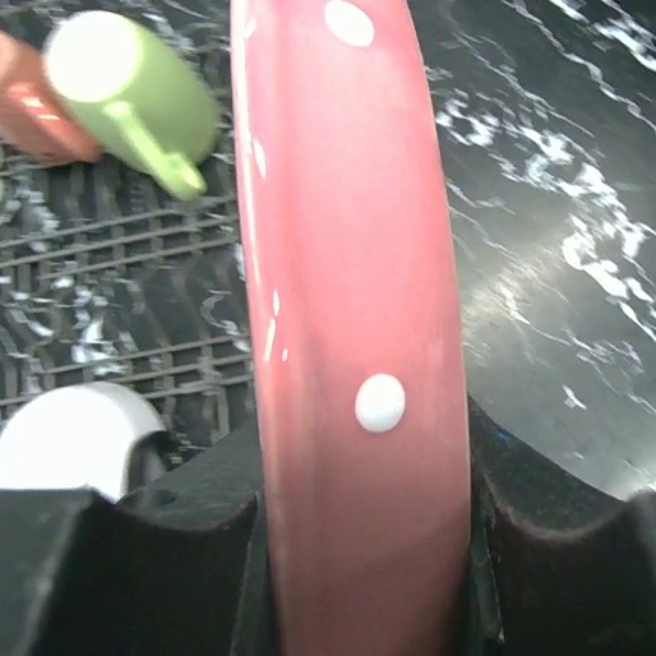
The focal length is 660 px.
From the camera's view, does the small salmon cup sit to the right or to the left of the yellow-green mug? left
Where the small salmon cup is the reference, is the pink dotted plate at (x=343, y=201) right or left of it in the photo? right
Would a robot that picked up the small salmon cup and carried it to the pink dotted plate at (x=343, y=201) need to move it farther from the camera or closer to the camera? closer
